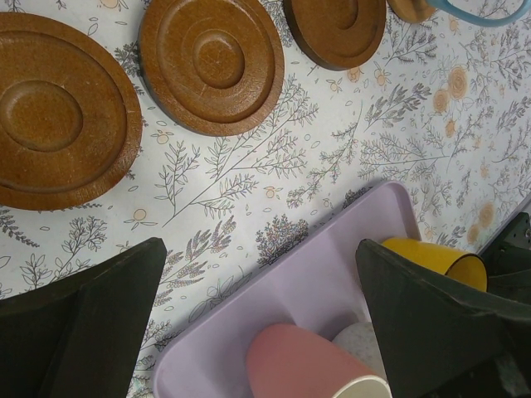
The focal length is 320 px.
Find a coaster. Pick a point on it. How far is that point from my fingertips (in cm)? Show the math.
Where the fingertips would meet: at (259, 243), depth ≈ 14.9 cm
Coaster: at (70, 118), depth ≈ 19.4 cm
Ahead = object depth - fingertip depth = 19.4 - 14.9 = 4.5 cm
Right of the fingertips ≈ -11.6 cm
Down from the fingertips ≈ -7.0 cm
Total distance = √(ahead² + right² + down²) = √(4.5² + (-11.6)² + (-7.0)²) = 14.3 cm
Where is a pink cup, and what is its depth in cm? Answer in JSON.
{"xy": [292, 362], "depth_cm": 23.5}
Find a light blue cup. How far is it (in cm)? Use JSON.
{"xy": [479, 21], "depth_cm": 28.9}
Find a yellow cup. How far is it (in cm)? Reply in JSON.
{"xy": [461, 265], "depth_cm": 30.9}
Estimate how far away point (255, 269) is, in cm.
28.1
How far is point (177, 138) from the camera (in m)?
0.233
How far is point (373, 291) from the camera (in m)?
0.128
